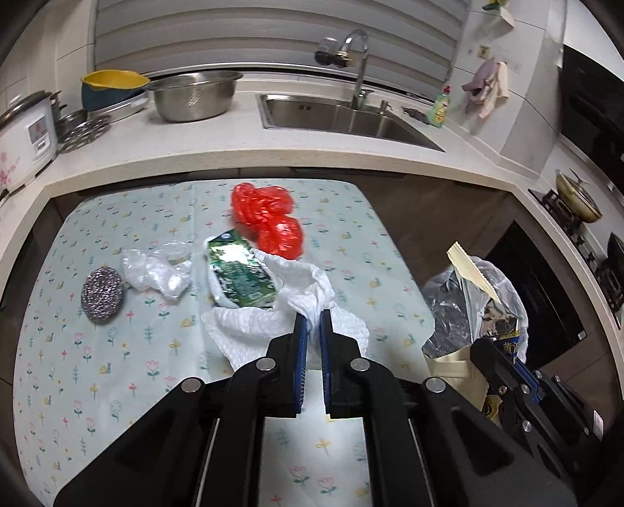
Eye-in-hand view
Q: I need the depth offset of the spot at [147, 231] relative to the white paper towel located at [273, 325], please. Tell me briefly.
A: Close to 20.8 centimetres.
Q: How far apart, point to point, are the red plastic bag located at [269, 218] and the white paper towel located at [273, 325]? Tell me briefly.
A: Around 21.4 centimetres, point to point.
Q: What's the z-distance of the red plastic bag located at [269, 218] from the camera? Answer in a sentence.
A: The red plastic bag located at [269, 218] sits about 32.5 centimetres away.
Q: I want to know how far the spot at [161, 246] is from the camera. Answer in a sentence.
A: It's 32.4 centimetres away.
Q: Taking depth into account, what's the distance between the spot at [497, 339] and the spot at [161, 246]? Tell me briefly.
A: approx 41.2 centimetres
